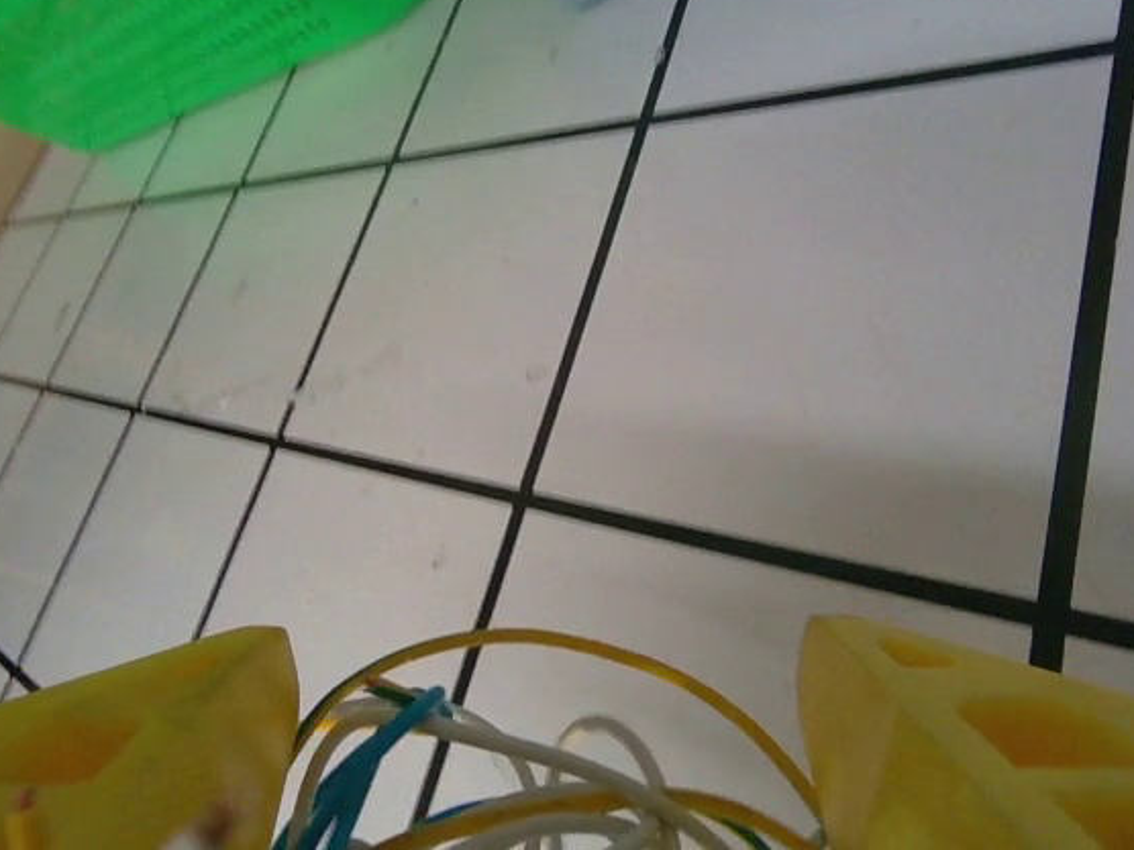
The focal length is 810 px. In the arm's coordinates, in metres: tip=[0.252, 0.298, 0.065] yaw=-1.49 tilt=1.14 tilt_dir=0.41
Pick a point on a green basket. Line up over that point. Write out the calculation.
Green basket: pixel (107, 3)
Where the gripper would land: (743, 725)
Gap right in the image ≈ -0.170 m
Gap up in the image ≈ 0.256 m
Image right, in the arm's axes = (cos(yaw), sin(yaw)) = (cos(-1.49), sin(-1.49)) = (0.081, -0.997)
Image up, in the arm's axes = (-sin(yaw), cos(yaw)) = (0.997, 0.081)
Move = gap right × image right + gap up × image up = -0.170 × (0.081, -0.997) + 0.256 × (0.997, 0.081) = (0.241, 0.190) m
Target = tip + move = (0.252, 0.298) + (0.241, 0.190) = (0.493, 0.488) m
Distance to move = √(0.241² + 0.190²) = 0.307 m
Lined up to begin with (within 0.02 m)? 0.307 ≥ 0.02, so no
